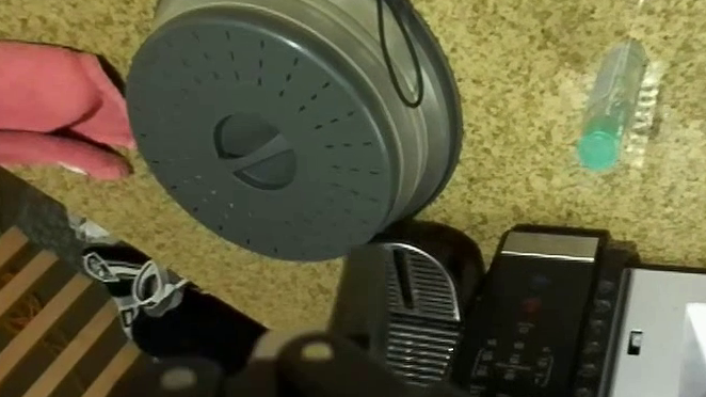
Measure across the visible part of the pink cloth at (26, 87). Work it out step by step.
Physical size ≈ 10.9 cm
Edges: (17, 163), (32, 44)
Apparent size = √((32 - 17)² + (163 - 44)²) = 120 px
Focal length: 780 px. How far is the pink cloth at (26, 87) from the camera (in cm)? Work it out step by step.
Depth = focal length × physical size / apparent size = 780 × 10.9 / 120 = 70.8 cm
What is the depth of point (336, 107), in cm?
51.8
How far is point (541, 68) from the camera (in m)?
0.55
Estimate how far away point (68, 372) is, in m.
1.14
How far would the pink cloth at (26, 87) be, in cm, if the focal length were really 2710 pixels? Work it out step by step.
Depth = focal length × physical size / apparent size = 2710 × 10.9 / 120 = 246.2 cm
